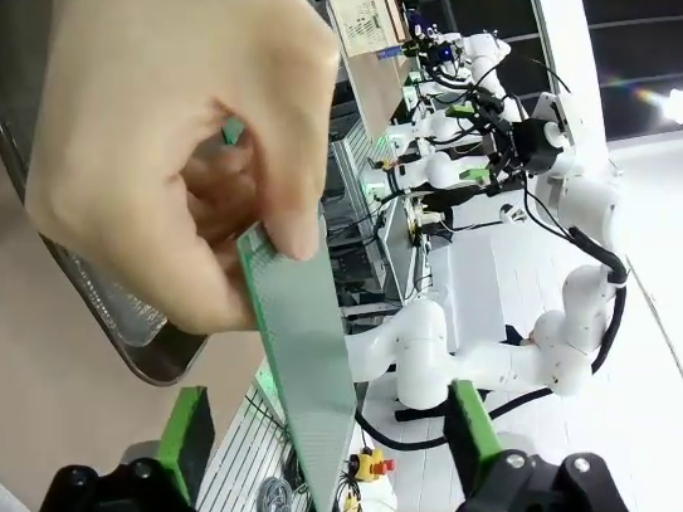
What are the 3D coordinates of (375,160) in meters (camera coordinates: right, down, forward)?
(0.174, -0.485, 2.268)

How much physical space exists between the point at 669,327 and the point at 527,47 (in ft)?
13.06

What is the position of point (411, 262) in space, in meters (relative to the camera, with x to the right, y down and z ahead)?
(0.391, 0.035, 2.496)

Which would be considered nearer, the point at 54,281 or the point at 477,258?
the point at 54,281

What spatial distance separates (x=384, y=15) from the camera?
1575 mm

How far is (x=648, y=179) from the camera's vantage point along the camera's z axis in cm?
417.6

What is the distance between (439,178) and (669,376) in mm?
2156

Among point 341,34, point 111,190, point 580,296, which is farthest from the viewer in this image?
point 341,34

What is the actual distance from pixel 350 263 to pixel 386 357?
1137 millimetres

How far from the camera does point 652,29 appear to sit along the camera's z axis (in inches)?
164.76

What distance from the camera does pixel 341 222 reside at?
206.0 cm

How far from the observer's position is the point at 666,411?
2211 mm

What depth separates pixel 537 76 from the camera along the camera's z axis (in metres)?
5.12

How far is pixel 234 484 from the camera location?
2.653ft

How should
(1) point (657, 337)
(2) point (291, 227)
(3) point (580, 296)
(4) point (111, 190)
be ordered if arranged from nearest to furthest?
(4) point (111, 190)
(2) point (291, 227)
(3) point (580, 296)
(1) point (657, 337)

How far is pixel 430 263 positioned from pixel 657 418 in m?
1.79

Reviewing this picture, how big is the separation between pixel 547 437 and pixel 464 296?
121.1 centimetres

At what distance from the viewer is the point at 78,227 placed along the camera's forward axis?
115 mm

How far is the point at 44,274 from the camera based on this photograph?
38.0cm

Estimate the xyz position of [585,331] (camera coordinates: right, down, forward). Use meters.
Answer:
(0.490, 0.151, 0.813)

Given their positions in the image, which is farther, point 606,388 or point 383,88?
point 606,388

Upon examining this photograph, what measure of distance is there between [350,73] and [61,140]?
5.528 feet

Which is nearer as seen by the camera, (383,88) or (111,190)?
(111,190)
